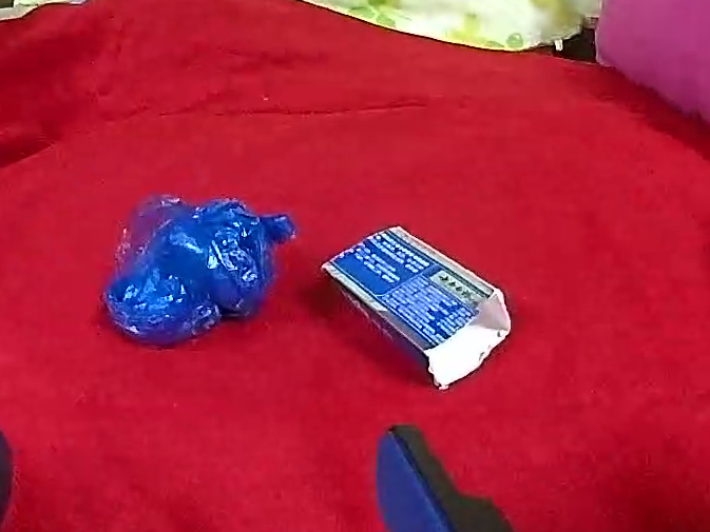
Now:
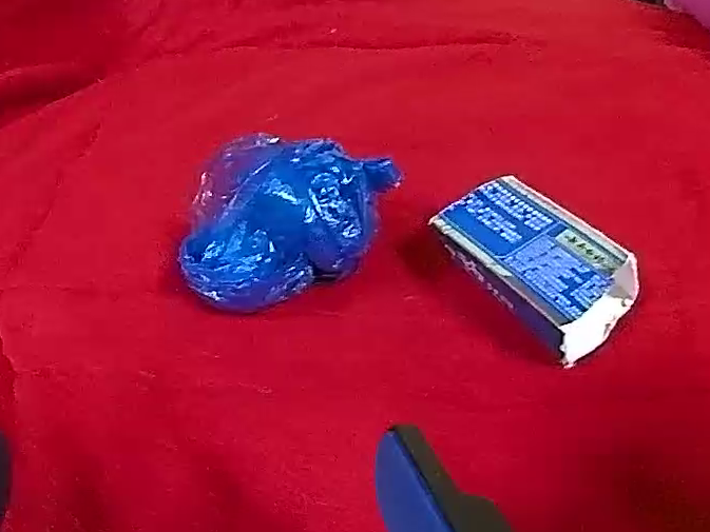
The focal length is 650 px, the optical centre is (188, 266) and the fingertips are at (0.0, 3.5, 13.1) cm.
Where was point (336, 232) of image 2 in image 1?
[236, 277]
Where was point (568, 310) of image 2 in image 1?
[432, 337]
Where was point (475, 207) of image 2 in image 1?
[362, 254]
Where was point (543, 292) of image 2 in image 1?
[412, 323]
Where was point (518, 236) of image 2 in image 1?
[397, 277]
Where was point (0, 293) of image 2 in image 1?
out of view
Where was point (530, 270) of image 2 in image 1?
[403, 305]
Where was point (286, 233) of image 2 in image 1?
[195, 277]
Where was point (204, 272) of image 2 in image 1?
[124, 310]
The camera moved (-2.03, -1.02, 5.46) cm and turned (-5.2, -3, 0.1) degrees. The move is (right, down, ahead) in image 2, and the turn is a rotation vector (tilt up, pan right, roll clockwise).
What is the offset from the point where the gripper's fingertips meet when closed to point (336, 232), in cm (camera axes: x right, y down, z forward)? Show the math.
Match in image 1: (236, 277)
Lens distortion: small
Without the rotation = (236, 277) rotated by (5.2, 3, -0.1) degrees = (271, 218)
Parallax in x = 271 - 336 = -65 px
Pixels from centre = 271 - 188 = 83 px
Depth = (focal length * move right - pixels from centre * move ahead) / parallax = (650 * (-2.03) - 83 * 5.46) / (-65) = (-1319.5 - 453.18) / (-65) = -1772.68 / (-65) = 27.3 cm
Right of the camera = (x - centre x) * depth / focal length = (336 - 188) * 27.3 / 650 = 6.2 cm
Down from the camera = (y - centre y) * depth / focal length = (232 - 266) * 27.3 / 650 = -1.4 cm
From the fingertips = (right, down, depth) - fingertips = (6.2, -1.4, 27.3) - (0.0, 3.5, 13.1) = (6.2, -4.9, 14.2) cm
Would the fingertips close on that exact spot? no
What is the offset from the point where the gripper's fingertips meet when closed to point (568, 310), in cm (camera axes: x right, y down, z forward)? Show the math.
Match in image 1: (432, 337)
Lens distortion: too large to triangulate
Estimated depth: about 22.5 cm
Right of the camera: about 15.0 cm
Down from the camera: about 1.7 cm
From the fingertips = (right, down, depth) - fingertips = (15.0, 1.7, 22.5) - (0.0, 3.5, 13.1) = (15.0, -1.8, 9.4) cm
Would the fingertips close on that exact spot? no
